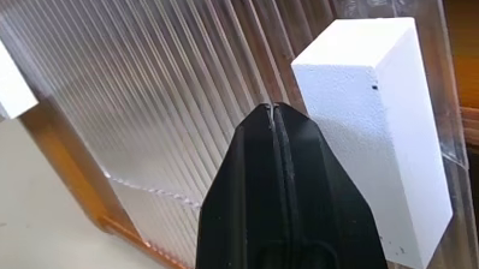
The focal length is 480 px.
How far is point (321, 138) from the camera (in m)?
0.087
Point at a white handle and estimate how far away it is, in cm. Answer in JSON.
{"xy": [385, 131], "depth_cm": 9.2}
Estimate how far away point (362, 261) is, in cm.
6.8
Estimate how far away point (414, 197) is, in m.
0.100
